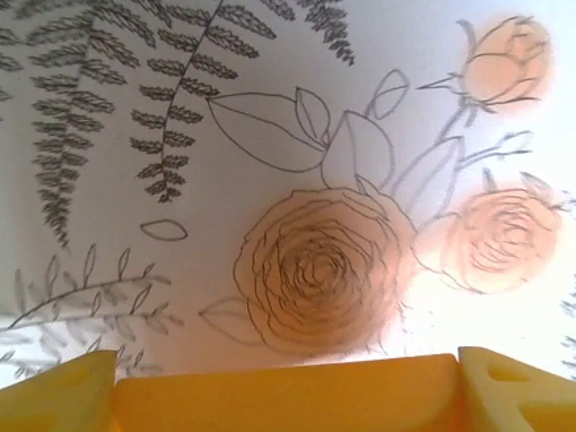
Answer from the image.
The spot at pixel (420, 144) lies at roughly 0.107 metres from the camera.
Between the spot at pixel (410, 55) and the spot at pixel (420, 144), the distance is 0.018 metres.
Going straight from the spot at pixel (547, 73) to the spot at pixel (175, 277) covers 0.089 metres.
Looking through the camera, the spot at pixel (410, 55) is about 0.101 metres away.
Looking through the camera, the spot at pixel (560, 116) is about 0.110 metres away.
